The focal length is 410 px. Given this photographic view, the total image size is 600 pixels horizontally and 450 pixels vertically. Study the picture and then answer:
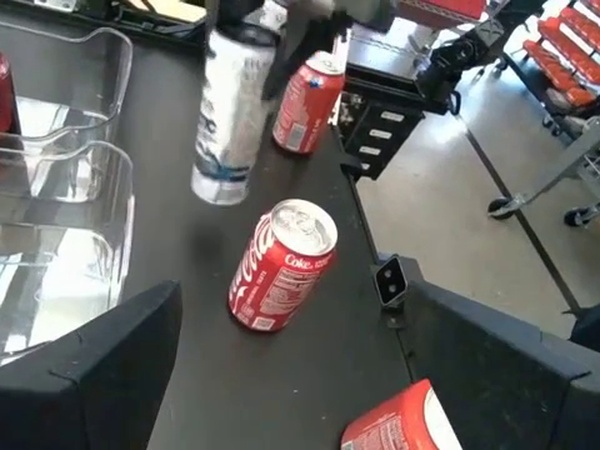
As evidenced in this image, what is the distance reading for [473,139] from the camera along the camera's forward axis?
2787mm

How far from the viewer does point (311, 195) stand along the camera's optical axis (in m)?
0.536

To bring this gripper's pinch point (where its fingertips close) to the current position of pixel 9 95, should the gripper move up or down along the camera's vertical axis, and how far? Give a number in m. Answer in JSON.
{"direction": "up", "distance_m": 0.131}

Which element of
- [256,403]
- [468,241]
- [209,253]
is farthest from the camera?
[468,241]

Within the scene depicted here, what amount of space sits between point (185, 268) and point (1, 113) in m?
0.211

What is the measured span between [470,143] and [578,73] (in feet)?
4.571

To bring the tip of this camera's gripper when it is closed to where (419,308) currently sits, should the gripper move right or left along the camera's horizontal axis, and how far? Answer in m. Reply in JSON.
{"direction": "right", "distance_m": 0.029}

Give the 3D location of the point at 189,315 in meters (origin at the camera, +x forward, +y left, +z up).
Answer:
(0.366, 0.103, -0.084)

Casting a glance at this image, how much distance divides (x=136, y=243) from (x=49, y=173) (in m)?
0.109

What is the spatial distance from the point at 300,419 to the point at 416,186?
6.452ft

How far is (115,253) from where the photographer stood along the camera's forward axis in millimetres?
363

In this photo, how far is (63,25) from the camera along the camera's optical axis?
575 millimetres

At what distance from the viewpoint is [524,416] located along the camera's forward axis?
6.9cm

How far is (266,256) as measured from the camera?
0.307 meters

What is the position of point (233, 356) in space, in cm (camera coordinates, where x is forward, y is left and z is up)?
(35.6, 6.0, -11.8)

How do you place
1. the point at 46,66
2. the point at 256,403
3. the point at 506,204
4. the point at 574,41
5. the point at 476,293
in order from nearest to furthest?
the point at 256,403 → the point at 46,66 → the point at 476,293 → the point at 506,204 → the point at 574,41

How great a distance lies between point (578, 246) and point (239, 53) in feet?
8.589

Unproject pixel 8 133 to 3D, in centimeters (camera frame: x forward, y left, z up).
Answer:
(33.9, 26.2, 8.3)

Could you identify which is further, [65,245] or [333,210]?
[333,210]

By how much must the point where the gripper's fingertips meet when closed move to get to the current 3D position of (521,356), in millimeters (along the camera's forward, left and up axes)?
(-41, -36, -2)

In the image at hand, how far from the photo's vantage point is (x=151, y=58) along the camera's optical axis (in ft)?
1.993

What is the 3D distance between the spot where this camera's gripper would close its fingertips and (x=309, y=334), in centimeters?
30.4

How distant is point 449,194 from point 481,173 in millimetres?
433

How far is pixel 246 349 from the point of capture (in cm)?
36.5

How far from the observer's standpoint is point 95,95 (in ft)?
1.592

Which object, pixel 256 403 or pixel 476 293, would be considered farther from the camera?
pixel 476 293
